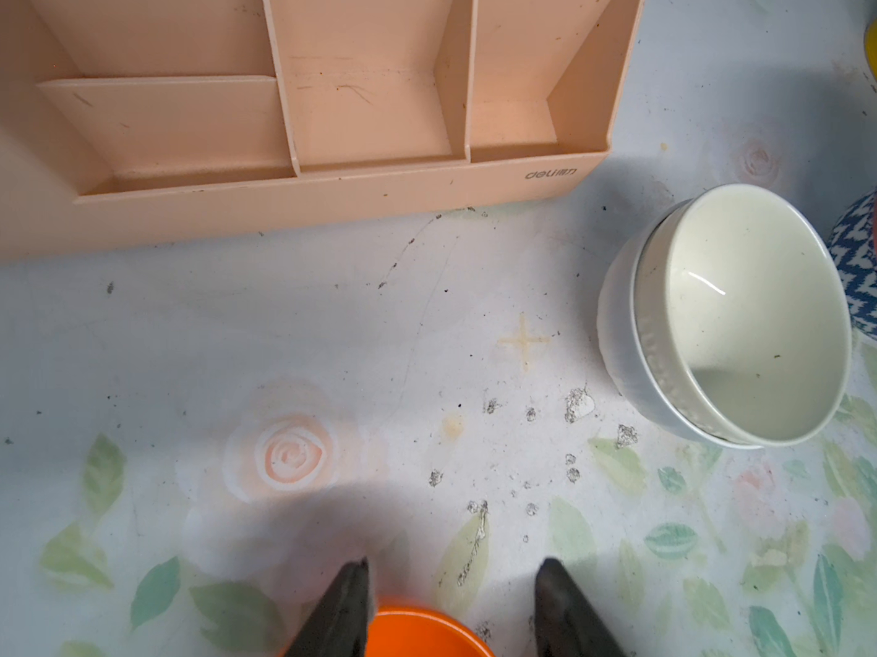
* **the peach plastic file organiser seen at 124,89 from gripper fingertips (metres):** 0.183
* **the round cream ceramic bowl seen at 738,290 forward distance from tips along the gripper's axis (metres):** 0.149
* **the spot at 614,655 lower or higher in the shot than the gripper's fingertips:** lower
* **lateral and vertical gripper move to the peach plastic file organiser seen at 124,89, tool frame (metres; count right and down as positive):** [-0.118, -0.091]
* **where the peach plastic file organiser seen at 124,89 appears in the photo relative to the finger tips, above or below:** above
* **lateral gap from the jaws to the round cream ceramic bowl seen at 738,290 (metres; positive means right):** 0.157
